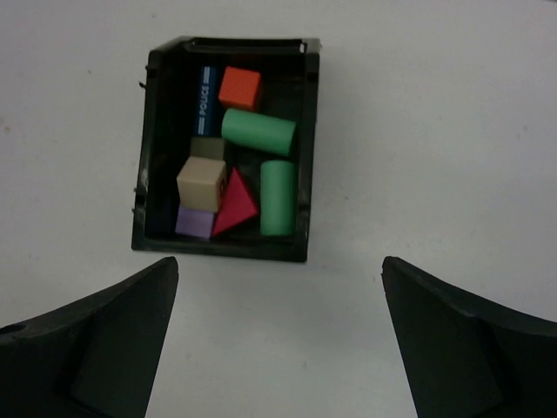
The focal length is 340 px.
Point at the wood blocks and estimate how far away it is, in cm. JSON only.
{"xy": [278, 197], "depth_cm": 26.5}
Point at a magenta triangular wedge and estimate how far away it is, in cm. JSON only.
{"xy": [232, 207], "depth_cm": 27.3}
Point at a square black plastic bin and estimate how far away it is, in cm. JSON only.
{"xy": [311, 131], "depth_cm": 23.0}
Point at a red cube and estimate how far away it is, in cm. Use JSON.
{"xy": [240, 87], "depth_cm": 27.1}
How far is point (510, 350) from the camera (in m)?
0.066
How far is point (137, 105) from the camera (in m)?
0.299
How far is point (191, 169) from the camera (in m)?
0.260
